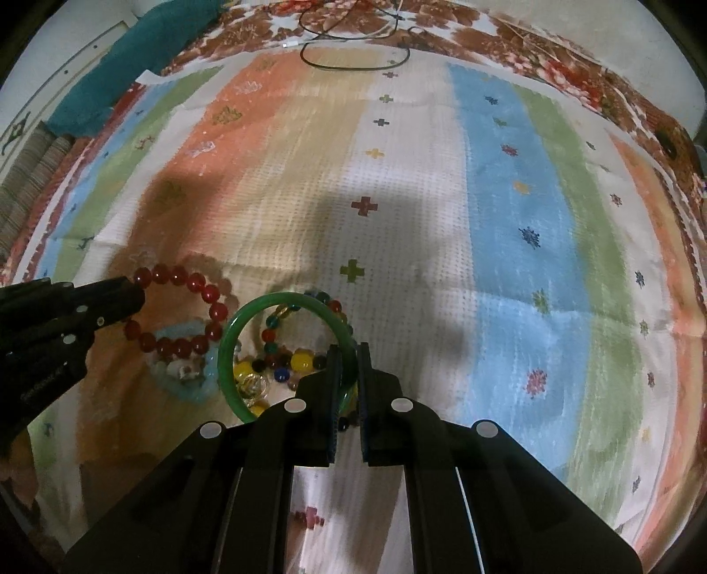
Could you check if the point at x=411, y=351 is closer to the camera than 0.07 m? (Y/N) N.
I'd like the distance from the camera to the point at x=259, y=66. 304 mm.
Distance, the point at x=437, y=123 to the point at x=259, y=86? 242 mm.
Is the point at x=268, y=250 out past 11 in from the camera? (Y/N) N.
